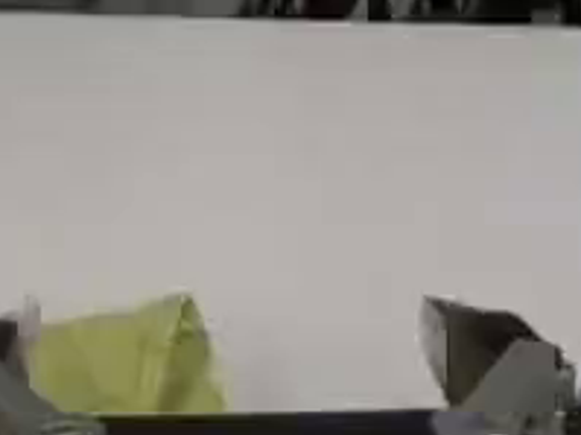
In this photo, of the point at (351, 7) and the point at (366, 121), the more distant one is the point at (351, 7).
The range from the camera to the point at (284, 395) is 32.9 cm.
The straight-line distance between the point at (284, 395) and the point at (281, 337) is 3.0 cm.
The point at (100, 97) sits 51.5 cm from the camera.
